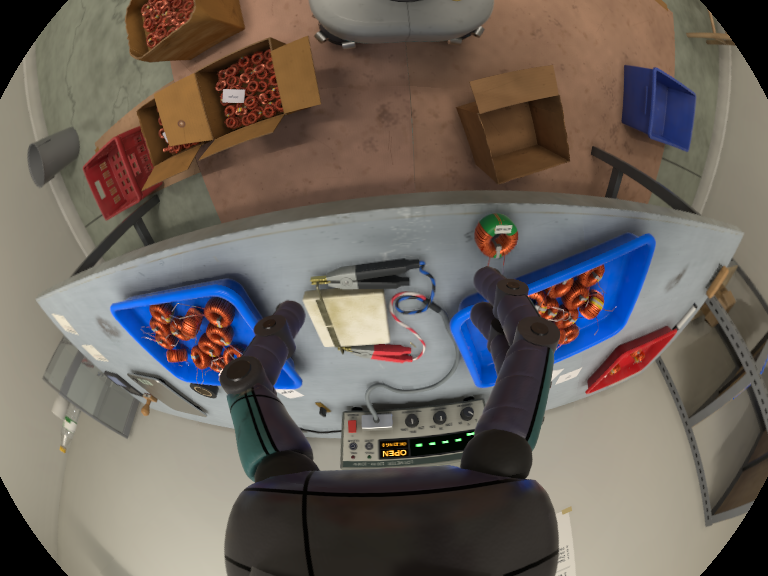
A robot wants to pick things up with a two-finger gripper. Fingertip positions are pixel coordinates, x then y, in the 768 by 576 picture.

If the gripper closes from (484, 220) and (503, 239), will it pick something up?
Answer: No

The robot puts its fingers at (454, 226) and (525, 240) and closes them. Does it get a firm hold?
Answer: Yes

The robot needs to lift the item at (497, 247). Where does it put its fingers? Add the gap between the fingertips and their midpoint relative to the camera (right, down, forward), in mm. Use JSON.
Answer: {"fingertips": [[466, 249], [520, 212]], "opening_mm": 57, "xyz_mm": [90, -47, 197]}

